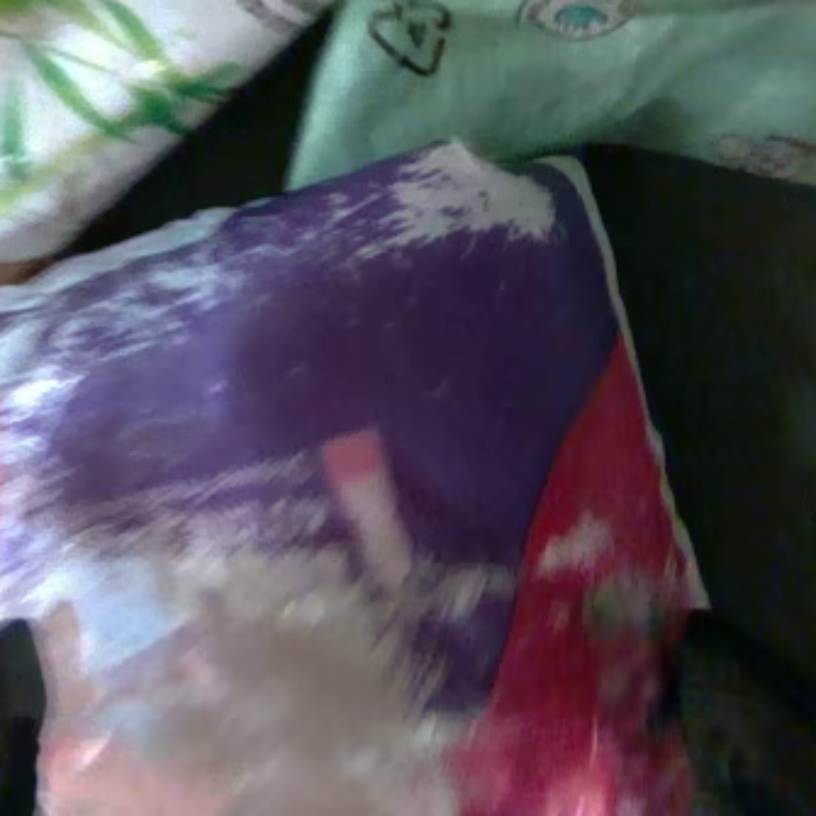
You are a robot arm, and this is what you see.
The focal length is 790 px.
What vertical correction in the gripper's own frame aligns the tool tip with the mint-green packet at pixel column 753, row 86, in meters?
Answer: Up by 0.061m.
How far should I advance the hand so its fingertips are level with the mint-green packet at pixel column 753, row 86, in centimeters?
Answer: Roughly 4.0cm.
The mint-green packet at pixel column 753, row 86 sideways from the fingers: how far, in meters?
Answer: Right by 0.052m.
